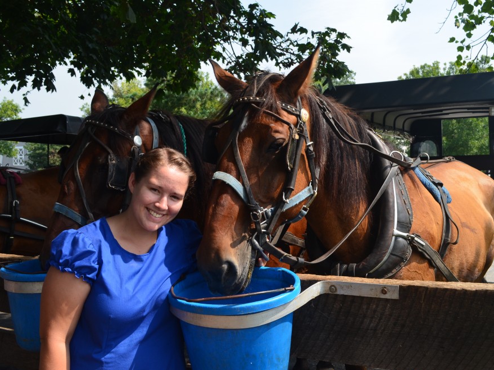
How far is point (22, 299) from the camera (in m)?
1.71
